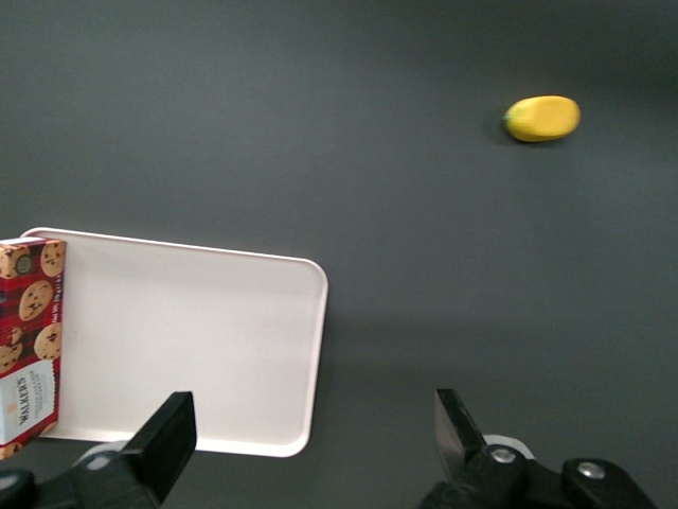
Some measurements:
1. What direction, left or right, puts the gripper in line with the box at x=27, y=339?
left
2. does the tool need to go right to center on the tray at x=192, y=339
no
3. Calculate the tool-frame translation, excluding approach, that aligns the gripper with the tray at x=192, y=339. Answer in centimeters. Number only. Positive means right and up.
(-17.4, -10.6)
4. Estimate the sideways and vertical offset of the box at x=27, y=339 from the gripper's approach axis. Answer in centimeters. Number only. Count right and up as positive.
(-33.7, -8.4)
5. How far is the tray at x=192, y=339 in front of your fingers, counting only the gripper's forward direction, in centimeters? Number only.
34.1
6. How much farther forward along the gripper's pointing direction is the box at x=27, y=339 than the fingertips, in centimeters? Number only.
28.3
